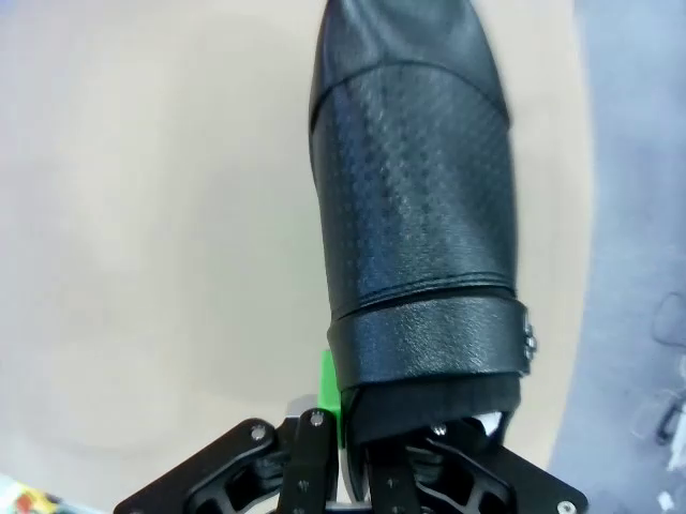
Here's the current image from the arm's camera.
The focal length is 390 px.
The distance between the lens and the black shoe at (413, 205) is 4.2 inches.
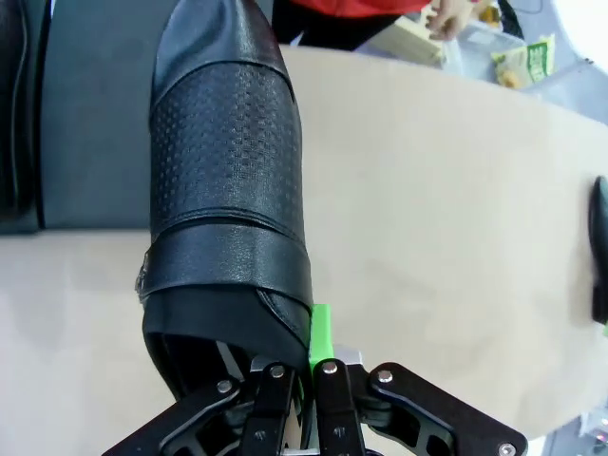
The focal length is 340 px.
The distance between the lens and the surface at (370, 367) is 15.0 inches.
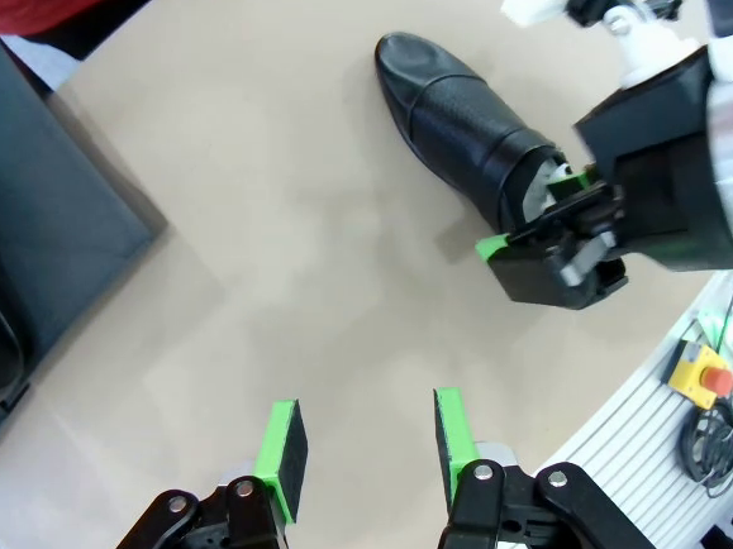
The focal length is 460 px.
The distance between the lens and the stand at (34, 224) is 11.2 inches.
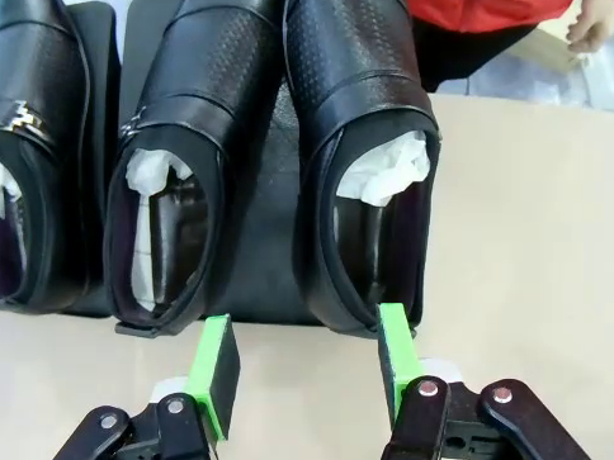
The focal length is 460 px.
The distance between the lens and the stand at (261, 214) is 13.0 inches.
